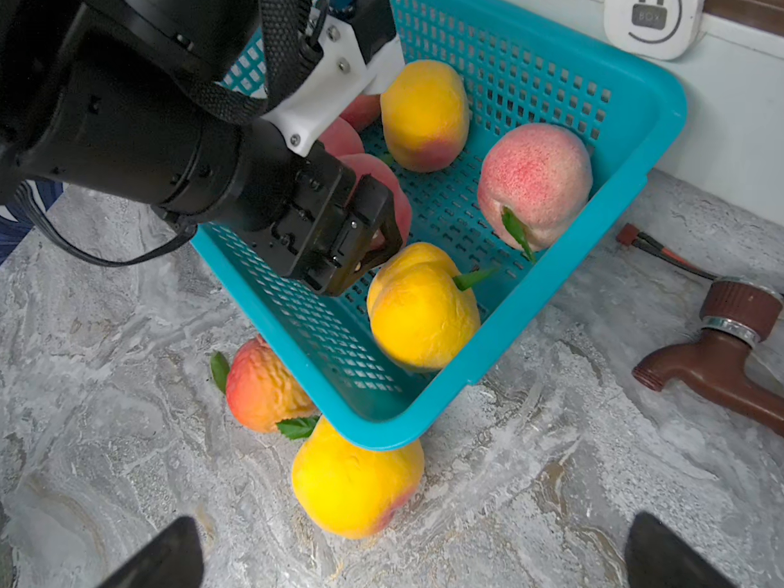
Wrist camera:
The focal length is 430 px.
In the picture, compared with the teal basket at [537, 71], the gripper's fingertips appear lower.
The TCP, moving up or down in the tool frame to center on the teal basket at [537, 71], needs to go 8.4 cm up.
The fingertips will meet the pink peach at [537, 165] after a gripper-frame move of 7.2 cm to the right, 3.5 cm up and 21.3 cm forward.
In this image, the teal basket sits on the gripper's right.
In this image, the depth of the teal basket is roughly 30.1 cm.
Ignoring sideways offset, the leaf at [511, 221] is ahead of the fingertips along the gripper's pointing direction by 21.9 cm.
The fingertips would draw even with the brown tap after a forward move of 16.4 cm.
